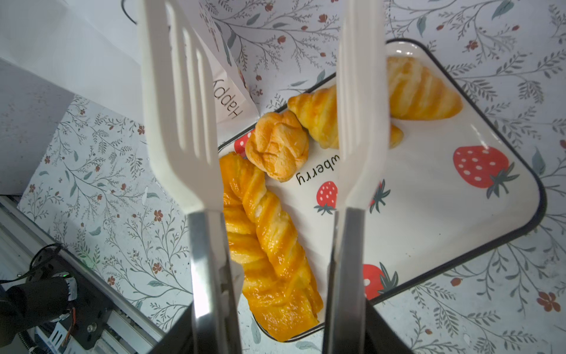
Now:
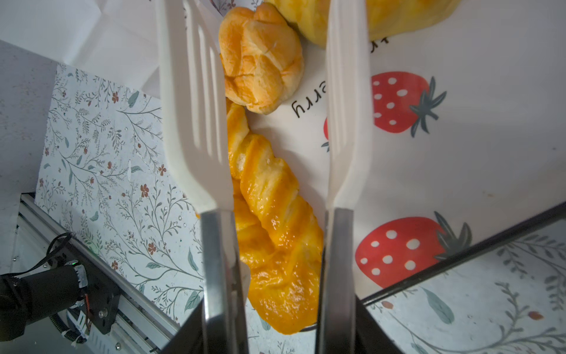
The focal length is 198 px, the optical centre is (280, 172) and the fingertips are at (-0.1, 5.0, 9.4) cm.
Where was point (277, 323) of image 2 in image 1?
[275, 331]
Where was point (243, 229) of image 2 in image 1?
[256, 261]
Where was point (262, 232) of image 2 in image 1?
[269, 265]
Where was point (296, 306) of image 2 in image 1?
[291, 319]
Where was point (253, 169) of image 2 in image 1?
[269, 219]
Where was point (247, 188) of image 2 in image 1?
[262, 231]
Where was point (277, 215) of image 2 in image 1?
[283, 254]
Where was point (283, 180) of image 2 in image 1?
[288, 229]
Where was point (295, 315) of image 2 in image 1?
[290, 326]
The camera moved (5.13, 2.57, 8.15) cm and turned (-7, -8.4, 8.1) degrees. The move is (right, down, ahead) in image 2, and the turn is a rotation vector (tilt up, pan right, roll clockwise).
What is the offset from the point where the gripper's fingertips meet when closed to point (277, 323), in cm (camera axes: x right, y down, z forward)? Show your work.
Same point in image 1: (275, 331)
Lens distortion: small
Corrected for the turn = (275, 331) rotated by (7, 8.4, -8.1) degrees = (323, 294)
Shift in x = 323 − 277 = 46 px
Pixels from centre = 323 − 280 = 43 px
Depth = (focal length × move right − pixels from centre × move ahead) / shift = (198 × 5.13 − 43 × 8.15) / 46 = (1015.74 − 350.45) / 46 = 665.29 / 46 = 14.5 cm
Right of the camera ≈ -0.3 cm
Down from the camera ≈ 10.4 cm
Offset = (right, down, depth) − fingertips = (-0.3, 10.4, 14.5) − (-0.1, 5.0, 9.4) = (-0.2, 5.4, 5.1) cm
Between the fingers? no
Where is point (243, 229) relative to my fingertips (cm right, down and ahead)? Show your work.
Same point in image 1: (256, 261)
Lens distortion: small
Corrected for the turn = (256, 261) rotated by (7, 8.4, -8.1) degrees = (296, 234)
Shift in x = 296 − 243 = 53 px
Pixels from centre = 296 − 280 = 16 px
Depth = (focal length × move right − pixels from centre × move ahead) / shift = (198 × 5.13 − 16 × 8.15) / 53 = (1015.74 − 130.4) / 53 = 885.34 / 53 = 16.7 cm
Right of the camera ≈ -3.2 cm
Down from the camera ≈ 4.5 cm
Offset = (right, down, depth) − fingertips = (-3.2, 4.5, 16.7) − (-0.1, 5.0, 9.4) = (-3.1, -0.5, 7.3) cm
Between the fingers? no
